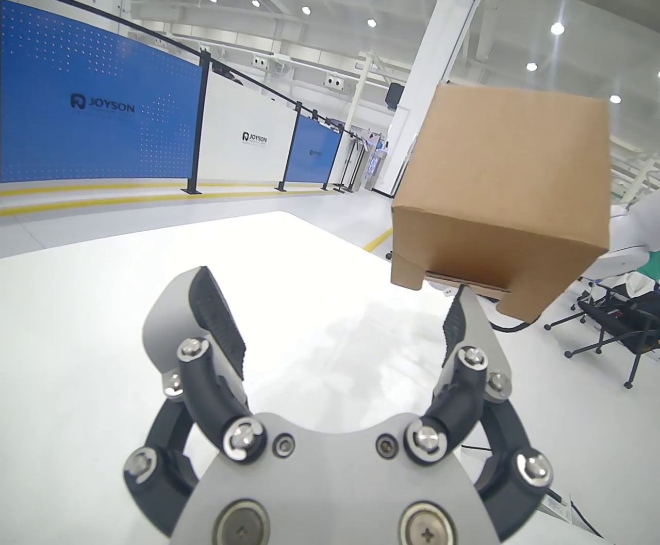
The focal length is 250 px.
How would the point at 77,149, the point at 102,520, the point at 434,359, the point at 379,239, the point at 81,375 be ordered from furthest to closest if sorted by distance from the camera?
the point at 379,239 > the point at 77,149 > the point at 434,359 > the point at 81,375 > the point at 102,520

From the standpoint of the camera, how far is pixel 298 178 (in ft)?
12.871

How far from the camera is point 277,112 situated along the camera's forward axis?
283.2cm

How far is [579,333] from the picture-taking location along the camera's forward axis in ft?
8.360

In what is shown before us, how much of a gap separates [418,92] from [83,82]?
5.913 meters

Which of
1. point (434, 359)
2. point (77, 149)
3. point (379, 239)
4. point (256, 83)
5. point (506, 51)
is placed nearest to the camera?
point (434, 359)

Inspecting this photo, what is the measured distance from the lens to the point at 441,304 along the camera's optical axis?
59.5cm

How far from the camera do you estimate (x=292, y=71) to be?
5.214m

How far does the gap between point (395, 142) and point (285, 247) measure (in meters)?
6.324

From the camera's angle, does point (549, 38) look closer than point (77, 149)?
No

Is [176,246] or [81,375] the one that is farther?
[176,246]

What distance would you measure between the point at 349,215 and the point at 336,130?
157.2 cm

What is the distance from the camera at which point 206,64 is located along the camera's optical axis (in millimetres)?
1924

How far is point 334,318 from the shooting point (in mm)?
414

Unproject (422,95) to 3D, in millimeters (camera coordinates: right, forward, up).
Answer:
(1885, 5316, 3937)

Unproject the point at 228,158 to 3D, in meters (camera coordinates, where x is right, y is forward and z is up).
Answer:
(-1.159, 2.610, 1.231)

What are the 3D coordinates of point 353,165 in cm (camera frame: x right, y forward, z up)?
(37.7, 540.6, 236.8)

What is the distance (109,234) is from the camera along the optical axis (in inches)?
56.66

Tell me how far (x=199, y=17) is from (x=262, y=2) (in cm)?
138.5

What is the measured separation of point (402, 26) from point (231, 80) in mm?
4879

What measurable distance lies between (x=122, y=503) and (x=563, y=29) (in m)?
6.701

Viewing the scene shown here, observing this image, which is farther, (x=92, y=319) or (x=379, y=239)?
(x=379, y=239)

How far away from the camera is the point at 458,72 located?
515.6cm
